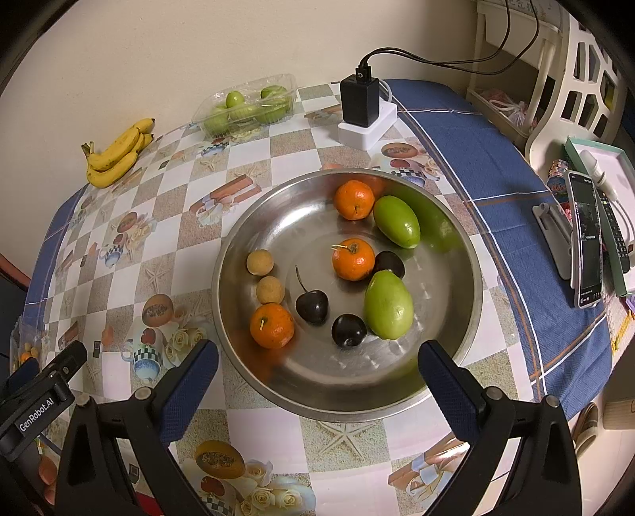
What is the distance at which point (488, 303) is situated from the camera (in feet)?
0.623

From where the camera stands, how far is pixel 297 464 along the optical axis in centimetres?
15.3

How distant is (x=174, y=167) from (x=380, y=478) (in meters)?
0.507

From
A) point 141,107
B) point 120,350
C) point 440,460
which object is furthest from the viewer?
point 141,107

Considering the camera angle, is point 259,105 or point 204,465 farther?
point 259,105

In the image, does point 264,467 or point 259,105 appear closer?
point 264,467

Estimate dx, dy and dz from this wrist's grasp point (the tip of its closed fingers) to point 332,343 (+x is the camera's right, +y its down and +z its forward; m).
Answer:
(0.012, 0.023, 0.069)

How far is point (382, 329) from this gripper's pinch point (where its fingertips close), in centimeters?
6.4

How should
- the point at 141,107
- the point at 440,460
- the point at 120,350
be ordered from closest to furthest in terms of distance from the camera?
the point at 440,460 → the point at 120,350 → the point at 141,107

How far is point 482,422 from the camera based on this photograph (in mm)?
53

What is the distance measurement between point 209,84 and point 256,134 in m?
0.224

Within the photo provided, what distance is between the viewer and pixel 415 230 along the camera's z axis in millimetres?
206

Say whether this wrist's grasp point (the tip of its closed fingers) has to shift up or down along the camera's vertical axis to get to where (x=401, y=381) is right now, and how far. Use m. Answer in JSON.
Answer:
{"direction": "down", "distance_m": 0.048}

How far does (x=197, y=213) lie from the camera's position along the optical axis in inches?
11.24

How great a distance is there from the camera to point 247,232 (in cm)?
23.0

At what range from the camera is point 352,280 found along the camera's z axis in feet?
0.675

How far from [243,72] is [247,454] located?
0.622m

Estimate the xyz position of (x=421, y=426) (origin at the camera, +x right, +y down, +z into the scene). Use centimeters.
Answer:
(8.4, 12.4, 15.4)

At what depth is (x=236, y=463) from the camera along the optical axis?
15.7 centimetres

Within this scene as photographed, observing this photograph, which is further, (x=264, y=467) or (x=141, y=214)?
(x=141, y=214)

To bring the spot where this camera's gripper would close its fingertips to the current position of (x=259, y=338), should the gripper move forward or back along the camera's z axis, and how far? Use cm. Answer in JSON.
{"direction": "forward", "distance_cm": 5.5}

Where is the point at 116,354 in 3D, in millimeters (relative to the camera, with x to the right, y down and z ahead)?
(-250, 102, 214)

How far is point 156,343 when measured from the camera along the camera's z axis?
0.216 metres

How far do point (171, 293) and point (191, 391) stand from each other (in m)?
0.203

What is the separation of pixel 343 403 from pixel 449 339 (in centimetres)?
9.8

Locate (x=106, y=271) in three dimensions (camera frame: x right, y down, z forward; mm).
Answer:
(-326, -2, 274)

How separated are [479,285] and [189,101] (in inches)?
24.30
